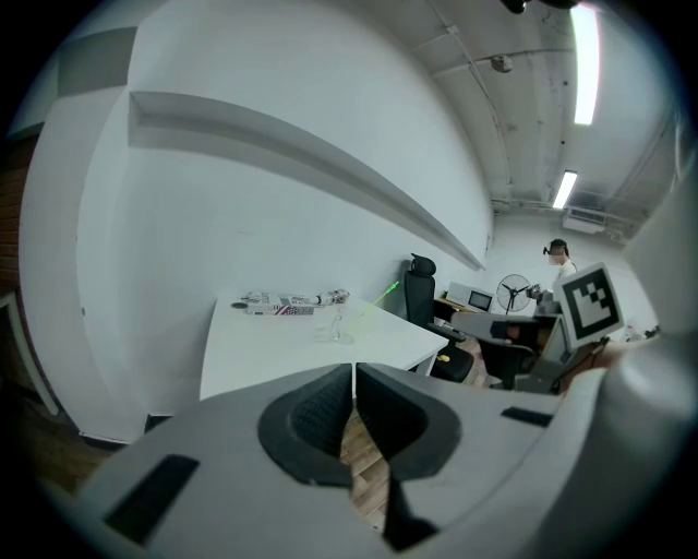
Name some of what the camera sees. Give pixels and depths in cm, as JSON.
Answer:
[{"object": "cup", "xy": [338, 326], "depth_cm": 59.6}, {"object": "stick", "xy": [383, 293], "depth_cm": 126.7}]

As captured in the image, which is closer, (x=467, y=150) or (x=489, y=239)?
(x=467, y=150)

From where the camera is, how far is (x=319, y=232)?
83.6 centimetres

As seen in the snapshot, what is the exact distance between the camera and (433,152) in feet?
3.714

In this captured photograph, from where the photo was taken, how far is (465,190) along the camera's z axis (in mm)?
1743

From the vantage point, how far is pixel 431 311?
1.382 metres

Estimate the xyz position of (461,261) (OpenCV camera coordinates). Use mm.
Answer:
(1903, -308, 2503)

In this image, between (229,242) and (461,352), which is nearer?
(229,242)

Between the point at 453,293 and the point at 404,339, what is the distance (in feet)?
5.557

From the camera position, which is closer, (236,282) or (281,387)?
(281,387)

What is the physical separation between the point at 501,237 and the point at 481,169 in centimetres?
223.2

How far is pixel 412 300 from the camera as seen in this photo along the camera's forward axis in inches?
46.82

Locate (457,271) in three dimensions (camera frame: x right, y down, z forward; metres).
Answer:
(1.744, -0.133, 2.416)

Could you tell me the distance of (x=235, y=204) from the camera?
565mm

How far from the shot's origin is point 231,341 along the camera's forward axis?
357 mm

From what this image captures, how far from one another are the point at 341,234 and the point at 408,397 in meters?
0.924

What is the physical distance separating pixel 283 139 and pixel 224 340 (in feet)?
2.700

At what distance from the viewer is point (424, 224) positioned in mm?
1494
